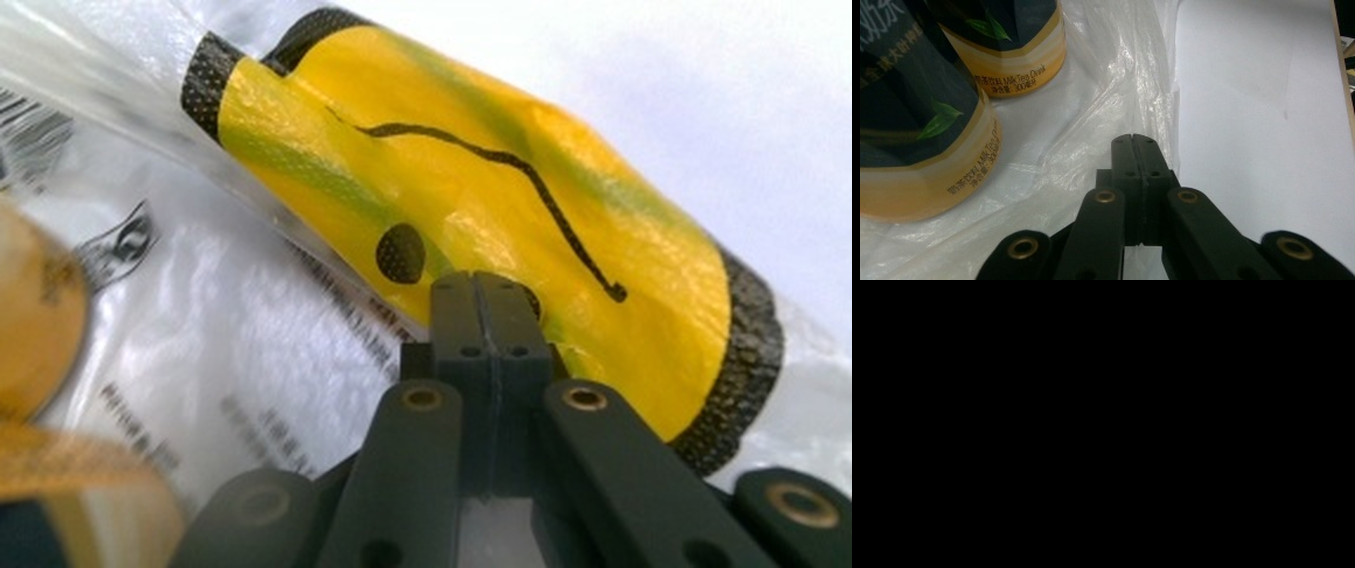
depth of the bottles at (931, 98) = 7 centimeters
depth of the spot at pixel (955, 253) = 9 centimeters
depth of the spot at pixel (1294, 87) = 15 centimeters
depth of the bag at (1134, 87) = 12 centimeters
depth of the spot at pixel (995, 193) = 10 centimeters
depth of the spot at pixel (1094, 126) = 11 centimeters
Distance (the bag at (1134, 87), the bottles at (931, 98)) = 8 centimeters
the spot at pixel (1205, 108) depth from viewpoint = 14 centimeters
